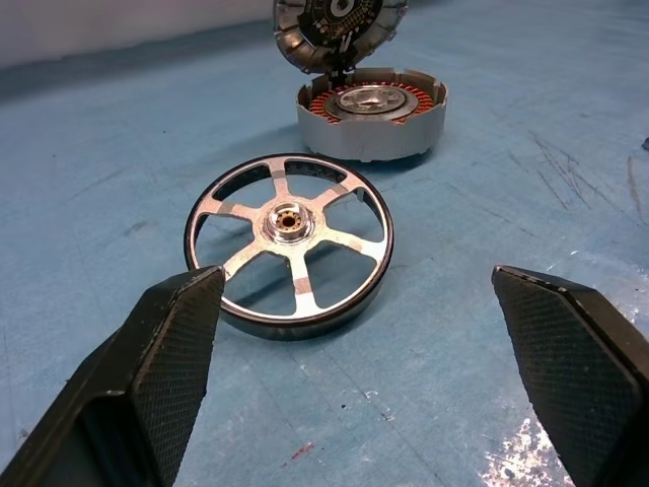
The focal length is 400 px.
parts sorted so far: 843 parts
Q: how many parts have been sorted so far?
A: 843 parts
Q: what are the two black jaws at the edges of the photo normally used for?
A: gripping and picking things up
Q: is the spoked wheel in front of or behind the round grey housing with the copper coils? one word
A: front
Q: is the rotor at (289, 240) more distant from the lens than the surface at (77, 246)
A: No.
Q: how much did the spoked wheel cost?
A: can't tell the price of it from a photo.
